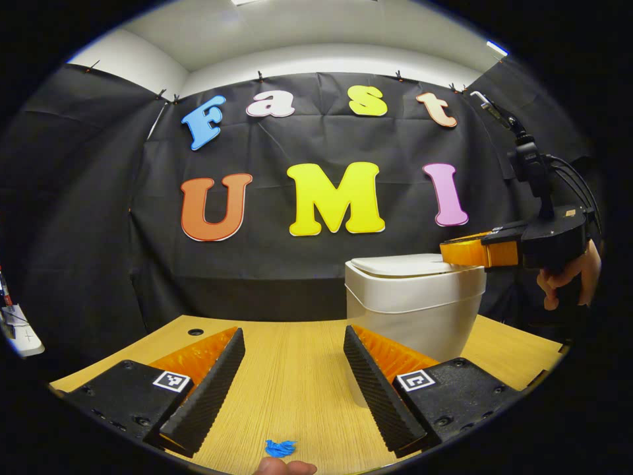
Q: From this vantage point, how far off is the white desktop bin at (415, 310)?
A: Estimated at 19.4 centimeters.
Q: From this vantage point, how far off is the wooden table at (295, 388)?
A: Estimated at 29.1 centimeters.
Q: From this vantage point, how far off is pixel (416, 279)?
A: Estimated at 19.5 centimeters.
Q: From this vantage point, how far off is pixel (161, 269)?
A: Estimated at 63.3 centimeters.
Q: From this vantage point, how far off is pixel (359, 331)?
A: Estimated at 13.7 centimeters.
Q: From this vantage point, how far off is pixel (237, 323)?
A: Estimated at 60.1 centimeters.
